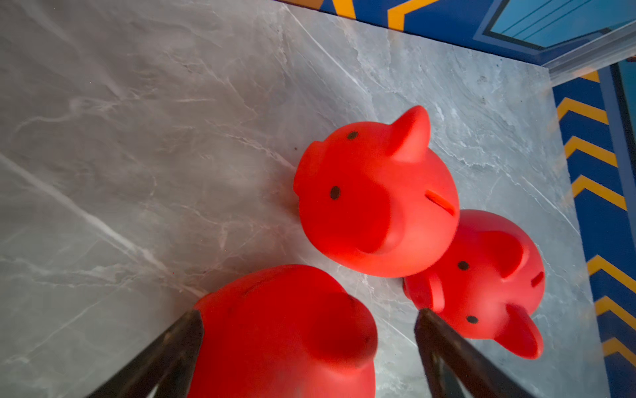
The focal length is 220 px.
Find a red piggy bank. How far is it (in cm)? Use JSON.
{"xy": [376, 191], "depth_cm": 11.5}
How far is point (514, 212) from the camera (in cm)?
35.9
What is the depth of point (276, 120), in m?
0.20
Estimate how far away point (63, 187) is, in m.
0.14
